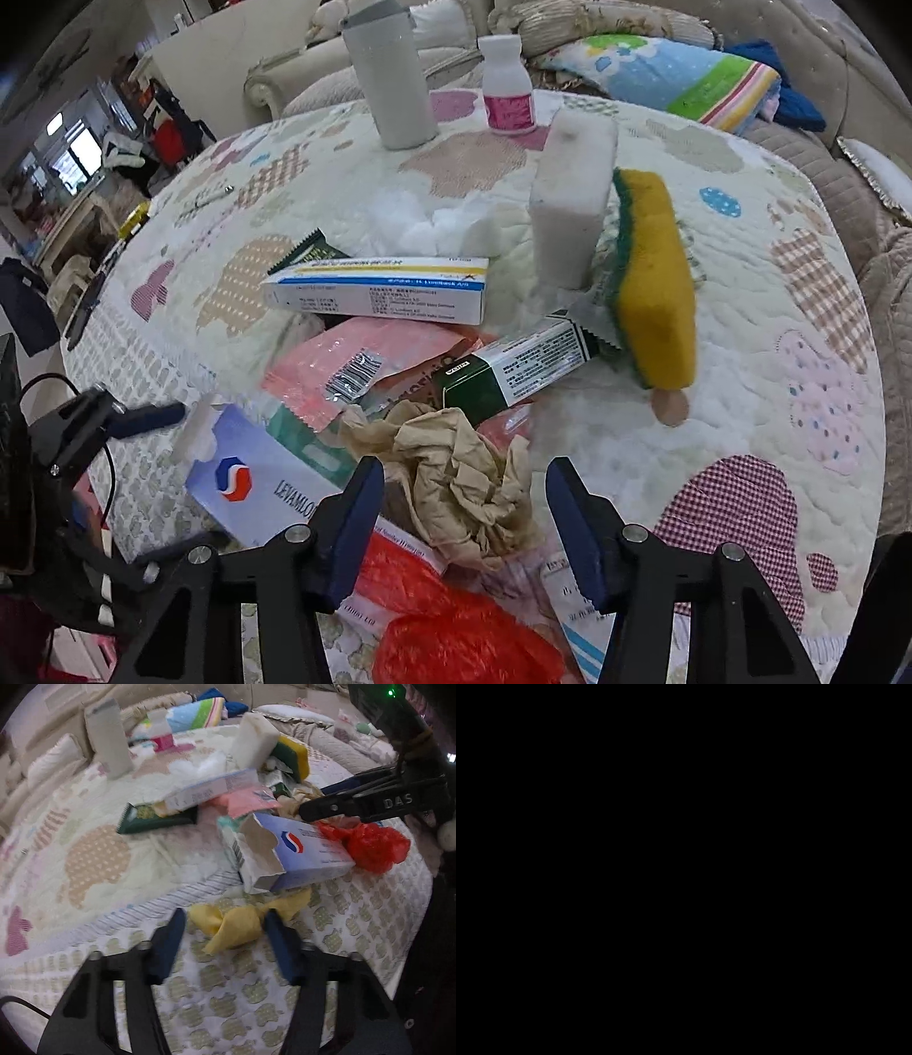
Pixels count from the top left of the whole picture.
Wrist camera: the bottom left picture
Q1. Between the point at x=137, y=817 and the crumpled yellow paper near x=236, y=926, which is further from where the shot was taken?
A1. I'd go with the point at x=137, y=817.

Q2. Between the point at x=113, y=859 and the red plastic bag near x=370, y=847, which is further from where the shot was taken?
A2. I'd go with the point at x=113, y=859.

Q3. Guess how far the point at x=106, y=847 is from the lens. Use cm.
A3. The camera is 17 centimeters from the point at x=106, y=847.

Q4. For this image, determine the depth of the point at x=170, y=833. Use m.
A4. Depth: 0.18 meters.

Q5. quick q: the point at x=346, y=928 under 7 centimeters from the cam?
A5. No.

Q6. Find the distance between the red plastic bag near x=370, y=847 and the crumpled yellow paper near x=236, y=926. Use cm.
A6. Close to 14 centimeters.

